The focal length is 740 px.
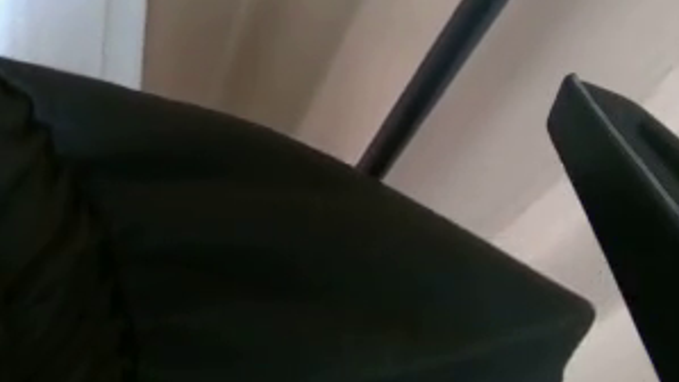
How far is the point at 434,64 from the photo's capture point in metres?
0.386

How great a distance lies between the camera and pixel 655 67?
61.9cm

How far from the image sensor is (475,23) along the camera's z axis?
0.359 meters

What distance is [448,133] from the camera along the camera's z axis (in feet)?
2.462

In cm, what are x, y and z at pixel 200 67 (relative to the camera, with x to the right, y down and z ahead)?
(-15.2, -13.5, 78.3)

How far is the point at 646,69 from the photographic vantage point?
62.2cm

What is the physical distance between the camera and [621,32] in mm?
605

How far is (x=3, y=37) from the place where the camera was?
1.763 feet

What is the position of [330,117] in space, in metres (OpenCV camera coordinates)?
(-0.011, -0.072, 0.709)

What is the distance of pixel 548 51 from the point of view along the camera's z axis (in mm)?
641

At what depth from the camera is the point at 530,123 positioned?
69.9 centimetres

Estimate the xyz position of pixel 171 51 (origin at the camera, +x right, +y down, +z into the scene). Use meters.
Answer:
(-0.173, -0.143, 0.730)
